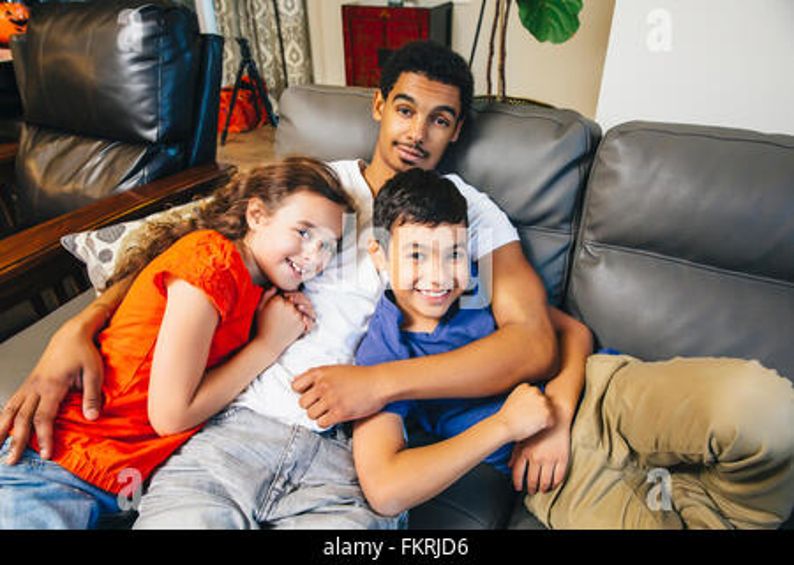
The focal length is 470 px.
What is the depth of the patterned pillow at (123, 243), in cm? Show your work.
Edges: (88, 278), (209, 196)
Actual size ≈ 34.5 cm
Size in the image = √((209 - 88)² + (278 - 196)²) = 146 px
Distance = focal length · actual size / size in the image = 470 · 34.5 / 146 = 111.1 cm
